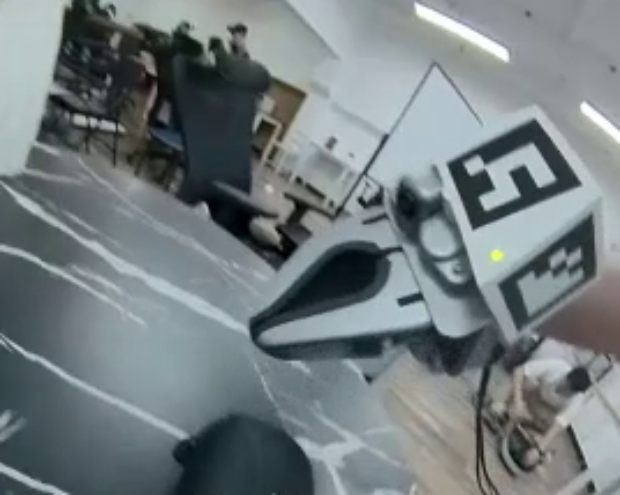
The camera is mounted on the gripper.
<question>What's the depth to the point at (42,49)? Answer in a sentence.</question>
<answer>The point at (42,49) sits about 0.28 metres away.</answer>
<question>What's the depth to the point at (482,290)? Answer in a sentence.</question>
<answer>The point at (482,290) sits about 0.14 metres away.</answer>
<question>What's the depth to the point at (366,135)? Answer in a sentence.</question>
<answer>The point at (366,135) sits about 5.34 metres away.</answer>
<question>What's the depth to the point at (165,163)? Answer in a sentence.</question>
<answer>The point at (165,163) sits about 2.86 metres away.</answer>
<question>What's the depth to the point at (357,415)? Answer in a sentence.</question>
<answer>The point at (357,415) sits about 0.31 metres away.</answer>
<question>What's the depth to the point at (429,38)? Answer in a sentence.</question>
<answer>The point at (429,38) sits about 4.76 metres away.</answer>
